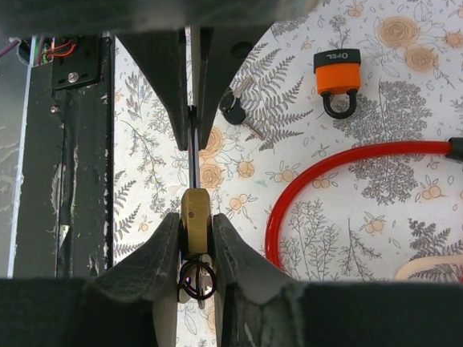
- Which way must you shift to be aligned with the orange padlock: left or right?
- right
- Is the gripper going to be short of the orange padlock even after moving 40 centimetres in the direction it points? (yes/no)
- no
